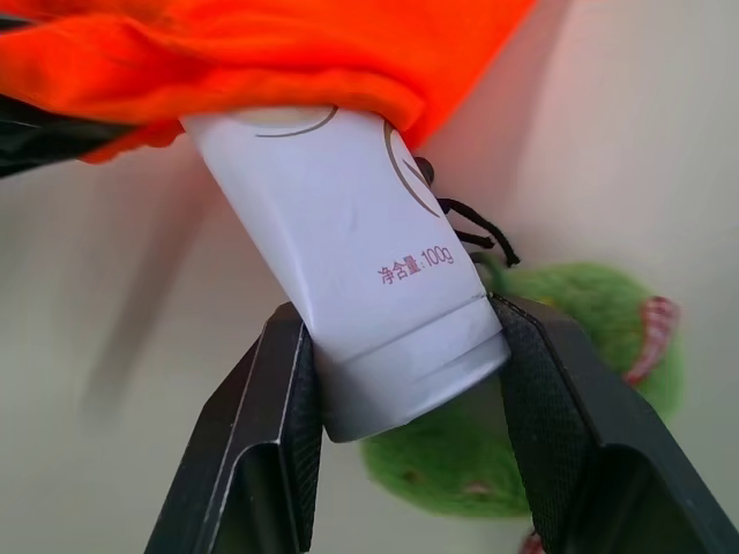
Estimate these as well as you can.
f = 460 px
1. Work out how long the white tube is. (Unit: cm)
Roughly 6.3 cm.
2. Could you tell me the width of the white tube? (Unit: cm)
roughly 3.6 cm
